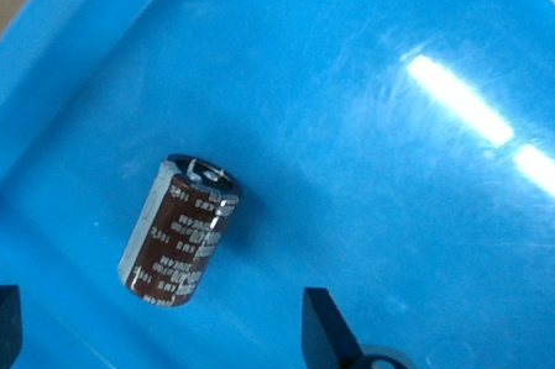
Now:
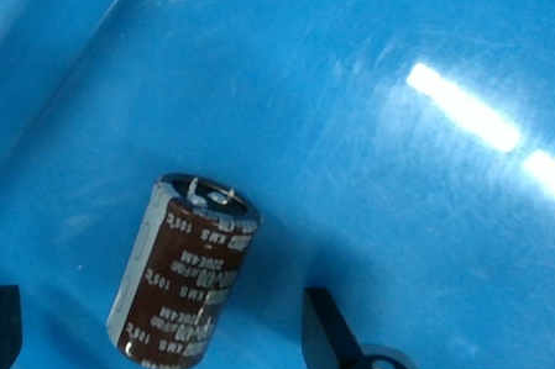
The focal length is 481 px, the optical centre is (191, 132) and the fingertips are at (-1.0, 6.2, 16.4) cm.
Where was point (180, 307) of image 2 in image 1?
[176, 256]
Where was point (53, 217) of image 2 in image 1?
[77, 179]
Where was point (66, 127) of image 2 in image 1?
[92, 109]
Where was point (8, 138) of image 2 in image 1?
[44, 118]
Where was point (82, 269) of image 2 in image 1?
[99, 222]
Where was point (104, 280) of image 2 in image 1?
[117, 229]
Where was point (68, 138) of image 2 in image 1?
[93, 118]
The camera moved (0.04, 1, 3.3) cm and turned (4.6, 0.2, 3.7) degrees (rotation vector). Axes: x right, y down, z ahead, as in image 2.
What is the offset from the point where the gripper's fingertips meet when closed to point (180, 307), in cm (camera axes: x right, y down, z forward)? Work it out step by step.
Match in image 1: (176, 256)
Lens distortion: small
With the camera's turn undone = (176, 256) rotated by (-4.6, -0.2, -3.7) degrees = (183, 299)
Parallax in y = 299 - 307 = -8 px, too small to triangulate
Depth: about 12.4 cm
Right of the camera = (x - centre x) * depth / focal length = (180 - 191) * 12.4 / 481 = -0.3 cm
Down from the camera = (y - centre y) * depth / focal length = (307 - 132) * 12.4 / 481 = 4.5 cm
From the fingertips = (right, down, depth) - fingertips = (-0.3, 4.5, 12.4) - (-1.0, 6.2, 16.4) = (0.7, -1.7, -4.0) cm
If I closed now, would that point be between the fingertips? no
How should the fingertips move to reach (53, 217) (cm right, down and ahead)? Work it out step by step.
Match in image 1: (77, 179)
Lens distortion: small
With the camera's turn undone = (77, 179) rotated by (-4.6, -0.2, -3.7) degrees = (78, 226)
Parallax in x = 78 - 53 = 25 px
Pixels from centre = 78 - 191 = -113 px
Depth = (focal length * move right - pixels from centre * move ahead) / parallax = (481 * 0.04 - (-113) * 3.3) / 25 = (19.24 - (-372.9)) / 25 = 392.14 / 25 = 15.7 cm
Right of the camera = (x - centre x) * depth / focal length = (53 - 191) * 15.7 / 481 = -4.5 cm
Down from the camera = (y - centre y) * depth / focal length = (217 - 132) * 15.7 / 481 = 2.8 cm
From the fingertips = (right, down, depth) - fingertips = (-4.5, 2.8, 15.7) - (-1.0, 6.2, 16.4) = (-3.5, -3.4, -0.7) cm
If I closed now, would that point be between the fingertips? no
